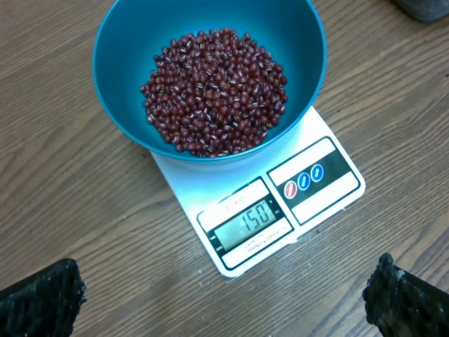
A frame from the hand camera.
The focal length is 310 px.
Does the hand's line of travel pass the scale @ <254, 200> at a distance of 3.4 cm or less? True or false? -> false
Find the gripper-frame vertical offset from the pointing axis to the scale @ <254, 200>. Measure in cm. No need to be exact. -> down 7 cm
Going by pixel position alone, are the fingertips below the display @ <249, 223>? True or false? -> true
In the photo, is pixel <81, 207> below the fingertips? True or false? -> false
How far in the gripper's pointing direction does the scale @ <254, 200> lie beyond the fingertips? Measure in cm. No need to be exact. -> 16 cm
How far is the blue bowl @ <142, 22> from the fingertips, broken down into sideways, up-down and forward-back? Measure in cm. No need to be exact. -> left 7 cm / up 7 cm / forward 21 cm
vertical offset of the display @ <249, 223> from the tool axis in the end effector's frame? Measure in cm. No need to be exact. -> down 9 cm
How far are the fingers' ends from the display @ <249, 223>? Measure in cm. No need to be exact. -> 17 cm
